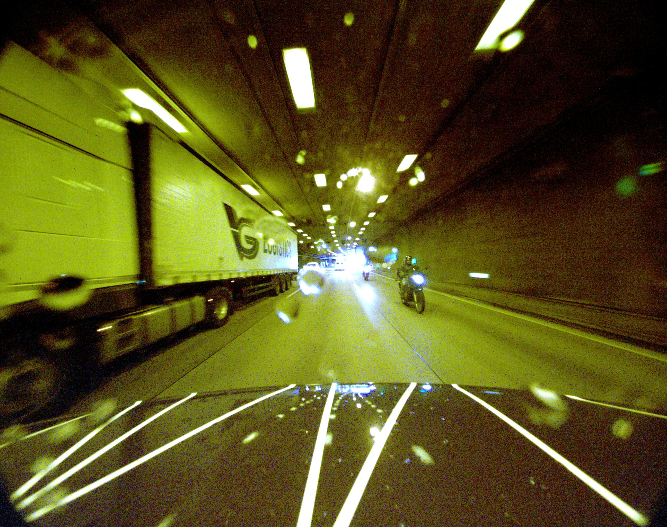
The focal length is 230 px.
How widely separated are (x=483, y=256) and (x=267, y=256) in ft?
30.3

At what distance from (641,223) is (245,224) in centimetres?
960

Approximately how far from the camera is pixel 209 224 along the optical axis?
17.8 feet

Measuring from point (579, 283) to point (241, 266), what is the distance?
30.4 ft

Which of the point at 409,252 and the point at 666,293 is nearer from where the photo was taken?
the point at 666,293

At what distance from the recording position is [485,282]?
10.1 m

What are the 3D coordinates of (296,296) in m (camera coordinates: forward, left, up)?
(12.20, 2.01, -1.56)

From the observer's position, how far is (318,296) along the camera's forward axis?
11850 mm

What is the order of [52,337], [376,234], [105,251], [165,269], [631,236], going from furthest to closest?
1. [376,234]
2. [631,236]
3. [165,269]
4. [105,251]
5. [52,337]

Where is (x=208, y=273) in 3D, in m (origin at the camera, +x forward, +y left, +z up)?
(5.34, 2.88, -0.17)

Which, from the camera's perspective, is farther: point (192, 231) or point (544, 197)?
point (544, 197)

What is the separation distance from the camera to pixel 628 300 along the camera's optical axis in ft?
16.6

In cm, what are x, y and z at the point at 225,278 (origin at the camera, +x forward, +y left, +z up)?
(615, 287, -32)

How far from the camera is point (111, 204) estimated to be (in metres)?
3.12

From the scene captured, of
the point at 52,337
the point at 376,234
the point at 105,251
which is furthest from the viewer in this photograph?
the point at 376,234

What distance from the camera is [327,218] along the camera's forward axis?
1802 cm

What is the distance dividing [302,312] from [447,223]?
9766mm

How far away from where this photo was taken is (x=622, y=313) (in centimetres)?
520

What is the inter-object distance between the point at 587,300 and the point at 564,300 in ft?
1.95

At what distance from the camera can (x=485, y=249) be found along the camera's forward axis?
9942 mm

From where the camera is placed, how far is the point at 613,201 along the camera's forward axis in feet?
17.2

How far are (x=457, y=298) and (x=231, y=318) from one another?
877 cm

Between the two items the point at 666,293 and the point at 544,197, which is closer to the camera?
the point at 666,293
